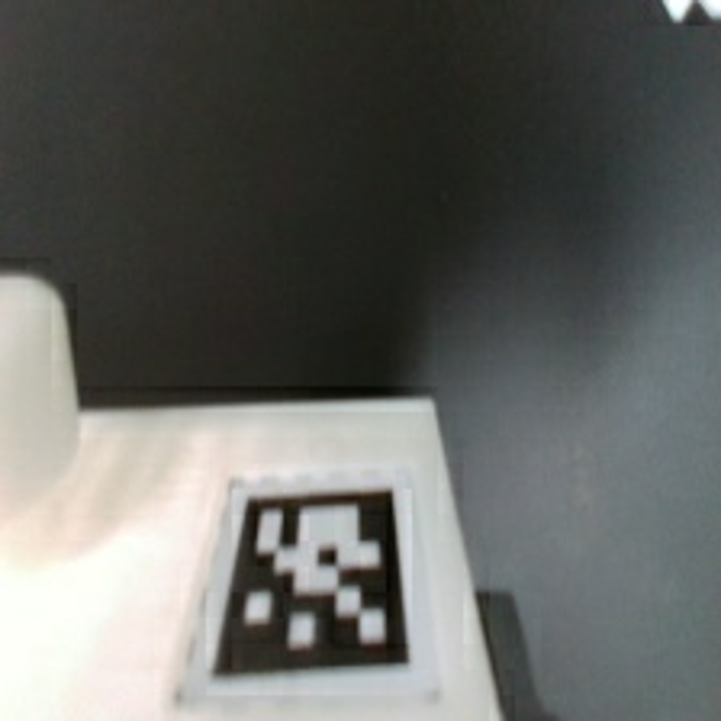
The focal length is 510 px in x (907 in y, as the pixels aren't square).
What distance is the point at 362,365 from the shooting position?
0.101 metres

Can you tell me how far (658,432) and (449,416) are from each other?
4.3 centimetres

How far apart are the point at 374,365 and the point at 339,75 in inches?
1.24

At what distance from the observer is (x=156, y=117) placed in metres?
0.091

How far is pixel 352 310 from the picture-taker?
98 mm

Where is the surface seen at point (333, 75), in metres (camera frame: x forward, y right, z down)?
(0.091, -0.006, -0.028)

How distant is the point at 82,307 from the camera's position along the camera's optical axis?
0.097m

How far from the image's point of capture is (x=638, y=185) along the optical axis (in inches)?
3.76

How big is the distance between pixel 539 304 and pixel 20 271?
98 millimetres

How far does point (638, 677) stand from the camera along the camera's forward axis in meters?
0.116

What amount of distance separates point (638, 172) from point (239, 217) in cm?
7.4

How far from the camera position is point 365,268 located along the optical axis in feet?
0.318

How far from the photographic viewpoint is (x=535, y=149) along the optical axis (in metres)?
0.094

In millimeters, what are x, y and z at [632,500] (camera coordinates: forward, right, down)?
(107, 56, 17)

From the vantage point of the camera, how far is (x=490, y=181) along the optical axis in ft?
0.311

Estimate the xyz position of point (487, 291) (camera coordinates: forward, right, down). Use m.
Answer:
(0.099, 0.024, -0.007)

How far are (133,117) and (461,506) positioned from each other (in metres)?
0.076
